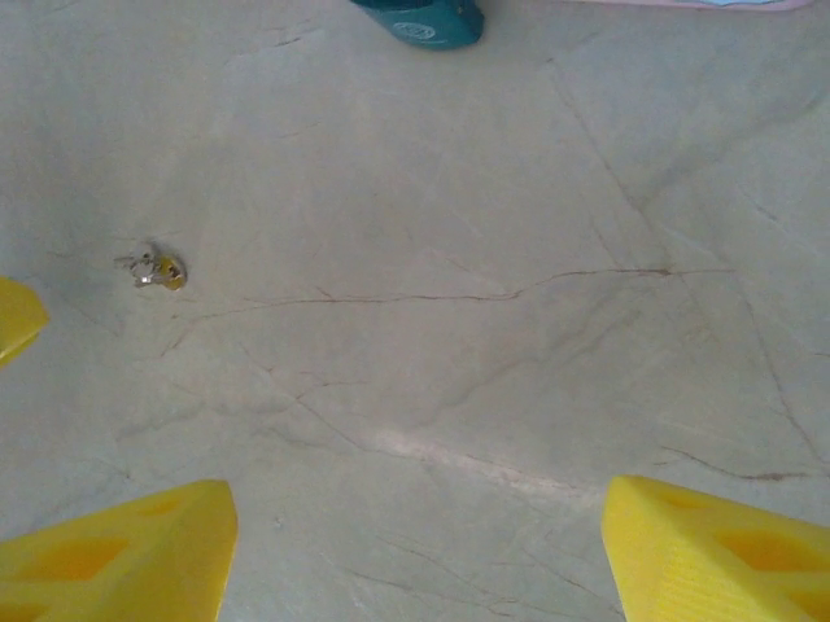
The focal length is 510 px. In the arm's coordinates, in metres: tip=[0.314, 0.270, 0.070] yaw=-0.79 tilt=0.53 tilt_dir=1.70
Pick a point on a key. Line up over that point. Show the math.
Key: pixel (157, 268)
Going straight down, the gripper lands at: (503, 407)
Offset right in the image: about -0.137 m
Offset up in the image: about 0.038 m
Image right, in the arm's axes = (cos(yaw), sin(yaw)) = (cos(-0.79), sin(-0.79)) = (0.704, -0.710)
Image up, in the arm's axes = (-sin(yaw), cos(yaw)) = (0.710, 0.704)
Move = offset right * image right + offset up * image up = -0.137 * (0.704, -0.710) + 0.038 * (0.710, 0.704) = (-0.069, 0.124) m
Target = tip + move = (0.314, 0.270) + (-0.069, 0.124) = (0.245, 0.394) m
Length of the move = sqrt((-0.069)^2 + 0.124^2) = 0.142 m
Lined up before the move (within 0.02 m)? 0.142 >= 0.02, so no
